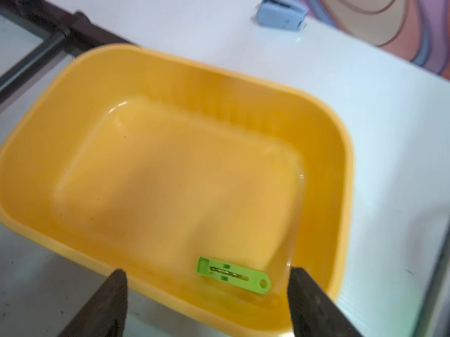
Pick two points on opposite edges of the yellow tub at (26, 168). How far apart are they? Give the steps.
Real size ≈ 16.3 cm
Edges: (135, 290), (237, 74)
Apparent size = sqrt((237 - 135)^2 + (290 - 74)^2) = 239 px
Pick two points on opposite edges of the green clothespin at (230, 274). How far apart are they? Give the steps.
Real size ≈ 5.5 cm
Edges: (197, 264), (271, 286)
Apparent size = sqrt((271 - 197)^2 + (286 - 264)^2) = 77 px
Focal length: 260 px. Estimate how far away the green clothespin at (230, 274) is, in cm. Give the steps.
Depth = focal length * real size / apparent size = 260 * 5.5 / 77 = 18.6 cm
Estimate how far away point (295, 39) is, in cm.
32.6
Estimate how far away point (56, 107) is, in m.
0.22
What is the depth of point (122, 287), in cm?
9.0
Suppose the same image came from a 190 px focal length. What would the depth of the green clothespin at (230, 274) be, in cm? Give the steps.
Depth = focal length * real size / apparent size = 190 * 5.5 / 77 = 13.6 cm
